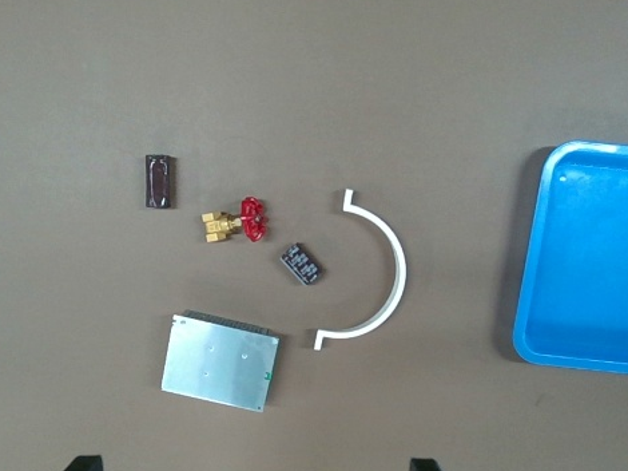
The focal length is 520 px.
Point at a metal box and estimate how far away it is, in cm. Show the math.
Pixel: (221, 359)
Edge pixels: (169, 349), (272, 372)
Span in pixels = √((272 − 169)² + (372 − 349)²) = 106 px
Actual span ≈ 12.9 cm
Distance = focal length × actual span ÷ span in pixels = 520 × 12.9 ÷ 106 = 63.3 cm
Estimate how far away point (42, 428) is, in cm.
69.8
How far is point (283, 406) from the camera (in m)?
0.680
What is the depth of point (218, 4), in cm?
59.5
